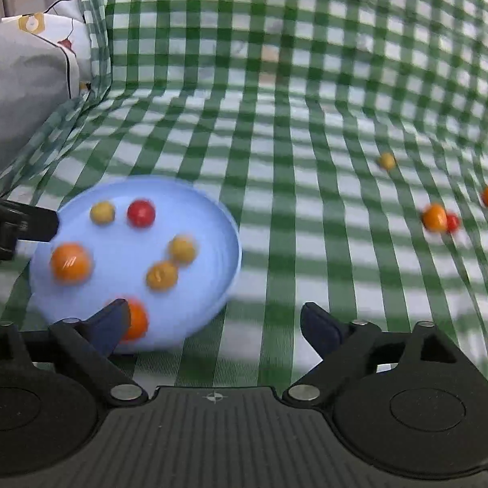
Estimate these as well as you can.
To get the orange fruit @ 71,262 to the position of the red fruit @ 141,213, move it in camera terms 50 millimeters to the right, 45 millimeters up and 56 millimeters forward.
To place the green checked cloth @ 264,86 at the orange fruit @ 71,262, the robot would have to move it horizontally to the left in the image.
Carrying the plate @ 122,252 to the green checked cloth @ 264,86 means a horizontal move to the right in the frame.
